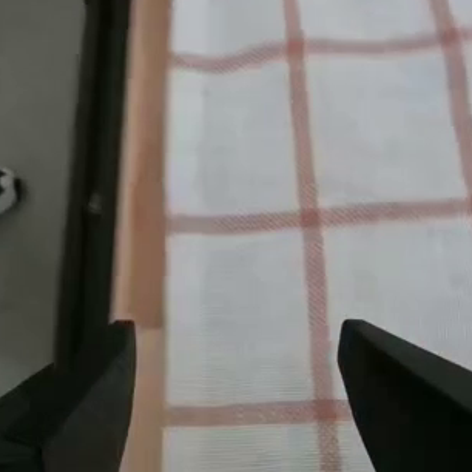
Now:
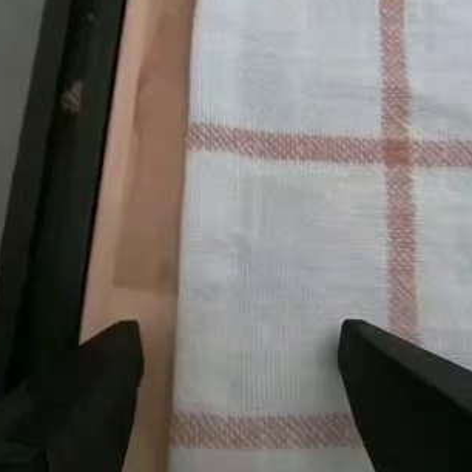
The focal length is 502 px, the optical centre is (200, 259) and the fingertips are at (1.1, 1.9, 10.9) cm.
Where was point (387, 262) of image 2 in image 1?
[307, 297]
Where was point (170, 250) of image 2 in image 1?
[160, 303]
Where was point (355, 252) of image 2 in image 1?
[283, 292]
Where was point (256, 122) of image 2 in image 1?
[211, 210]
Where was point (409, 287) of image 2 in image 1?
[323, 312]
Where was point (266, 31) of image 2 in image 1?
[214, 146]
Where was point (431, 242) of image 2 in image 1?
[337, 280]
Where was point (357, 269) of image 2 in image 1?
[285, 303]
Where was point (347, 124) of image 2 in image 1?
[274, 203]
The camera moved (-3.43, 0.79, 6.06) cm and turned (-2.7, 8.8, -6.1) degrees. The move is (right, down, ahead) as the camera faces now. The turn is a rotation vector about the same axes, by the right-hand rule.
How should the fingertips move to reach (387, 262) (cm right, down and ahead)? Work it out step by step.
Same point in image 1: (307, 297)
Lens distortion: small
Corrected for the turn = (307, 297) rotated by (2.7, -8.8, 6.1) degrees = (225, 280)
Shift in x = 225 - 387 = -162 px
Pixels from centre = 225 - 200 = 25 px
Depth = (focal length · move right - pixels from centre · move ahead) / shift = (502 · (-3.43) - 25 · 6.06) / (-162) = (-1721.86 - 151.5) / (-162) = -1873.36 / (-162) = 11.6 cm
Right of the camera = (x - centre x) · depth / focal length = (387 - 200) · 11.6 / 502 = 4.3 cm
Down from the camera = (y - centre y) · depth / focal length = (262 - 259) · 11.6 / 502 = 0.1 cm
From the fingertips = (right, down, depth) - fingertips = (4.3, 0.1, 11.6) - (1.1, 1.9, 10.9) = (3.2, -1.8, 0.7) cm
Would the fingertips close on that exact spot? maybe
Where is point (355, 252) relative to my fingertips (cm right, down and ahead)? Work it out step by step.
Same point in image 1: (283, 292)
Lens distortion: small
Corrected for the turn = (283, 292) rotated by (2.7, -8.8, 6.1) degrees = (203, 272)
Shift in x = 203 - 355 = -152 px
Pixels from centre = 203 - 200 = 3 px
Depth = (focal length · move right - pixels from centre · move ahead) / shift = (502 · (-3.43) - 3 · 6.06) / (-152) = (-1721.86 - 18.18) / (-152) = -1740.04 / (-152) = 11.4 cm
Right of the camera = (x - centre x) · depth / focal length = (355 - 200) · 11.4 / 502 = 3.5 cm
Down from the camera = (y - centre y) · depth / focal length = (252 - 259) · 11.4 / 502 = -0.2 cm
From the fingertips = (right, down, depth) - fingertips = (3.5, -0.2, 11.4) - (1.1, 1.9, 10.9) = (2.4, -2.1, 0.5) cm
Would the fingertips close on that exact spot? maybe
